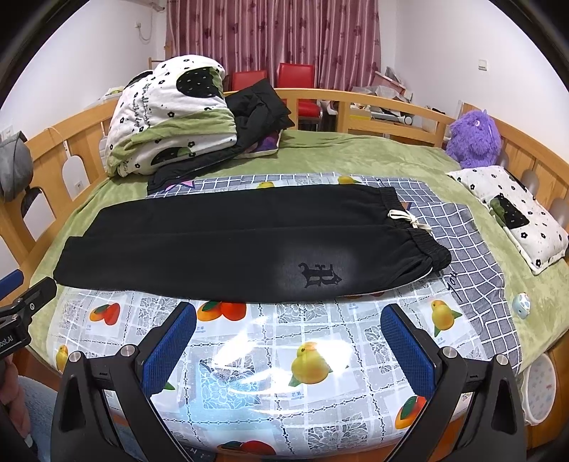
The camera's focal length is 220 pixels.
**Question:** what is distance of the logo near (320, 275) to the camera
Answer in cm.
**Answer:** 36.2 cm

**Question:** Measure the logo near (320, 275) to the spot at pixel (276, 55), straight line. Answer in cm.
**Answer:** 235.0 cm

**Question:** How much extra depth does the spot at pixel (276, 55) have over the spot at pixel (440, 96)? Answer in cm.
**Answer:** 46.9 cm

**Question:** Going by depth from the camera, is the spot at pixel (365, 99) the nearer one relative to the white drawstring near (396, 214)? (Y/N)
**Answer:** N

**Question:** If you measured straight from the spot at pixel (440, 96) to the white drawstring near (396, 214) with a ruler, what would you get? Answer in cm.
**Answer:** 163.9 cm

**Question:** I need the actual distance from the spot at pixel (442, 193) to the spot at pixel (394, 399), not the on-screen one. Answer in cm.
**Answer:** 72.6 cm

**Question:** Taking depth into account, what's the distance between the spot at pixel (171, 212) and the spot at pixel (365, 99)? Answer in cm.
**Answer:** 103.7 cm

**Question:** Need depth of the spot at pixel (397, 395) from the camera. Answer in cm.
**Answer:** 21.7 cm

